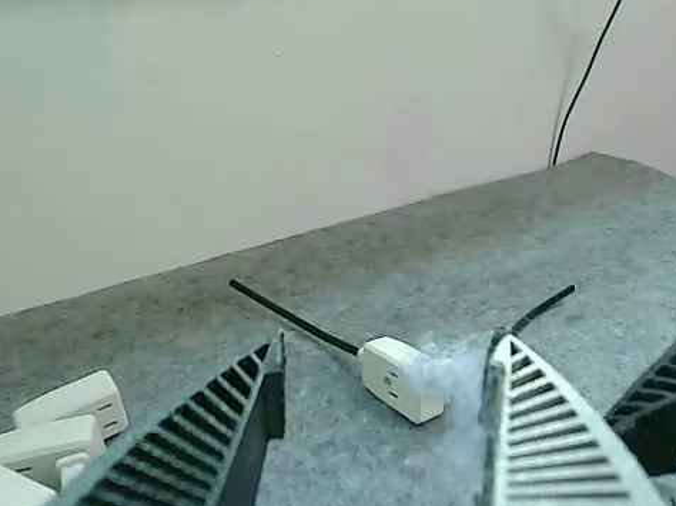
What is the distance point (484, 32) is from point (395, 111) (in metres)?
0.116

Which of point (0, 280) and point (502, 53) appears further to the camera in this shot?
point (502, 53)

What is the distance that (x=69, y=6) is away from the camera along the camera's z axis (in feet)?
1.330

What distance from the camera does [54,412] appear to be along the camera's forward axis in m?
0.300

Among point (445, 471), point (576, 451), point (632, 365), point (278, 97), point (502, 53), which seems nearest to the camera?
point (576, 451)

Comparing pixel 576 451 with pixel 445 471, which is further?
pixel 445 471

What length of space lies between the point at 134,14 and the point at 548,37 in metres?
0.408

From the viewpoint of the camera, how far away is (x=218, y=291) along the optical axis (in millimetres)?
465

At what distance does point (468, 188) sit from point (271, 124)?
23.6 cm

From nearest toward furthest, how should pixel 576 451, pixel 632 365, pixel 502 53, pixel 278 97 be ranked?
pixel 576 451
pixel 632 365
pixel 278 97
pixel 502 53

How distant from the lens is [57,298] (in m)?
0.458

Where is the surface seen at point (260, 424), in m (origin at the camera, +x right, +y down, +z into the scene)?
(-0.014, 0.030, 0.114)

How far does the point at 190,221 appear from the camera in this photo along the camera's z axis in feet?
1.633

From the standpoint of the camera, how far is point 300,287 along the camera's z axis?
0.466m

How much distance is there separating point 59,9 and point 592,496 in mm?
427

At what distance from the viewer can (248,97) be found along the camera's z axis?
49.2 centimetres

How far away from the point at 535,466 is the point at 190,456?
0.159ft

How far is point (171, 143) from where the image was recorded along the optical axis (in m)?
0.471

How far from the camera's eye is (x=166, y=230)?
19.25 inches

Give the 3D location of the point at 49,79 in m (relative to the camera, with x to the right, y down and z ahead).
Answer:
(-0.187, -0.113, 0.413)

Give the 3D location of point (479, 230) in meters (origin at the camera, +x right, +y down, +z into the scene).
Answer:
(0.121, -0.020, 0.554)

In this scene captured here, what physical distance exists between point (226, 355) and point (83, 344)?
3.71 inches

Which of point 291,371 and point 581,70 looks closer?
point 291,371
